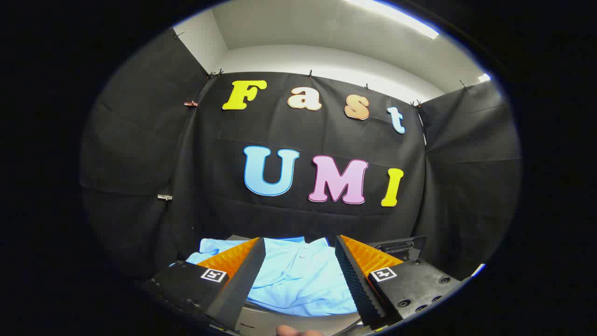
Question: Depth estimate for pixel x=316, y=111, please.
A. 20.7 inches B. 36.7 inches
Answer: B. 36.7 inches

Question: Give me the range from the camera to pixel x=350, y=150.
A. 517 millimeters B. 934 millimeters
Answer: B. 934 millimeters

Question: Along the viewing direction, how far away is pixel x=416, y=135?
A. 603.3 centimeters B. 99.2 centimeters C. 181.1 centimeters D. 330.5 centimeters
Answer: B. 99.2 centimeters

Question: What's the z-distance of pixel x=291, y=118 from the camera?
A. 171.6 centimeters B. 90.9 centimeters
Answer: B. 90.9 centimeters

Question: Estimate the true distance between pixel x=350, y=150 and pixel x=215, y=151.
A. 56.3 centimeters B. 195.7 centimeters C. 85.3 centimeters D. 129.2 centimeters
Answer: C. 85.3 centimeters

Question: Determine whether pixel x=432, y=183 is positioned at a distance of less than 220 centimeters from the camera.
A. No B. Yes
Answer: B. Yes

